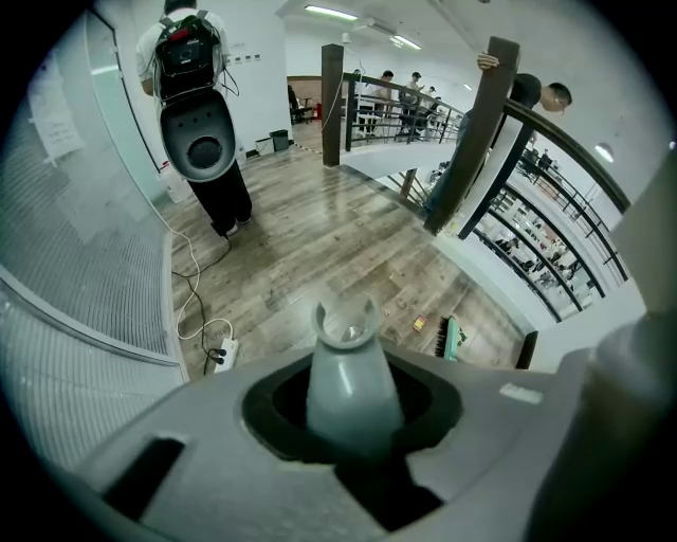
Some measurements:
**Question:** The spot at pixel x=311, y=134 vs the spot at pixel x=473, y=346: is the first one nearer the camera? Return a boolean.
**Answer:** False

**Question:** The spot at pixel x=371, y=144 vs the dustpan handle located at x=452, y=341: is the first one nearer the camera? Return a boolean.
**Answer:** False

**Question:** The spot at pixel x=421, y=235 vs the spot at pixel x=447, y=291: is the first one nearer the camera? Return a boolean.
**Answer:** False

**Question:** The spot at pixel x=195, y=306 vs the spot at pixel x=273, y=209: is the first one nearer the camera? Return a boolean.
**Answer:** True

